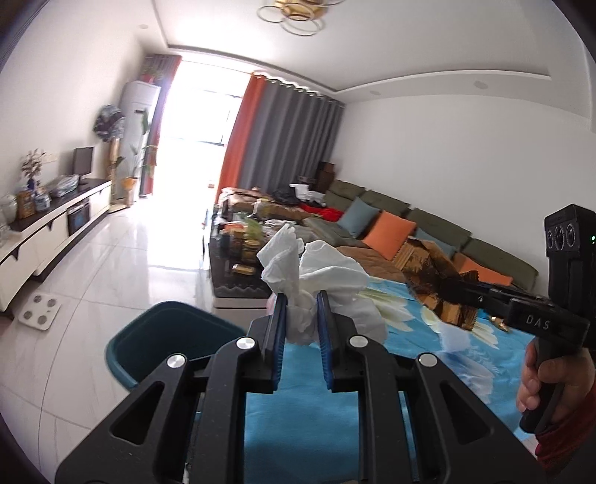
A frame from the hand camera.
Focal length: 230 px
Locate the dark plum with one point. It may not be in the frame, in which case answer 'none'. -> none
Locate the bin and estimate the distance from the camera (metres). It may not be in the frame, in which case answer 'none'. -> (x=164, y=335), 0.3 m
Given the tissue wad and point (x=276, y=92), return the one farther from the camera. It may not be in the frame, in which case answer 'none'. -> Point (x=276, y=92).
